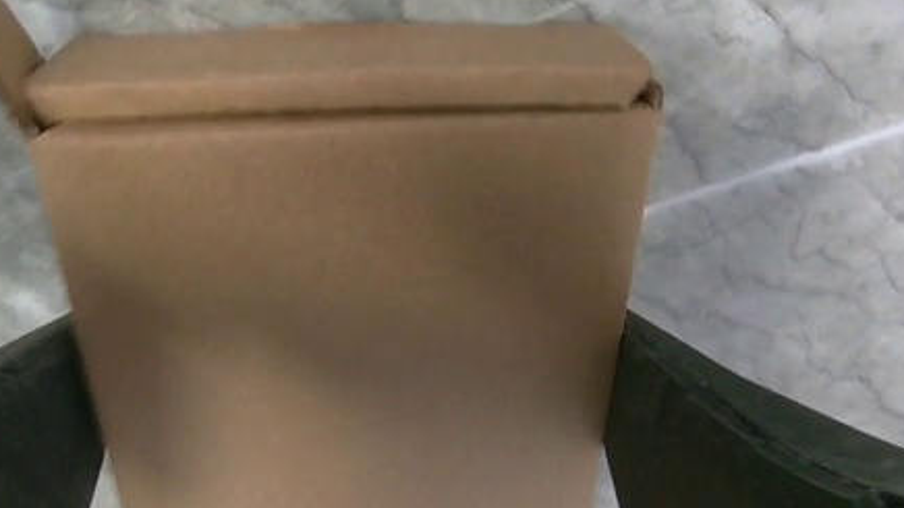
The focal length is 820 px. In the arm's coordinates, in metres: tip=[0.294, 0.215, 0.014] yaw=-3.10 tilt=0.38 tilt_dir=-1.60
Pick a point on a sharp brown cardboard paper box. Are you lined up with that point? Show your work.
Sharp brown cardboard paper box: at (347, 241)
Where the gripper would land: (353, 322)
Error right in the picture ≈ 0.000 m
Error up in the picture ≈ 0.029 m
Picture right, in the arm's axes = (cos(yaw), sin(yaw)) = (cos(-3.10), sin(-3.10)) = (-0.999, -0.042)
Picture up, in the arm's axes = (-sin(yaw), cos(yaw)) = (0.042, -0.999)
Move = error right · picture right + error up · picture up = 0.000 · (-0.999, -0.042) + 0.029 · (0.042, -0.999) = (0.001, -0.029) m
Goal = tip + move = (0.294, 0.215) + (0.001, -0.029) = (0.295, 0.186) m
Length of the move = √(0.001² + (-0.029)²) = 0.029 m
Lined up (within 0.02 m)? 0.029 ≥ 0.02, so no
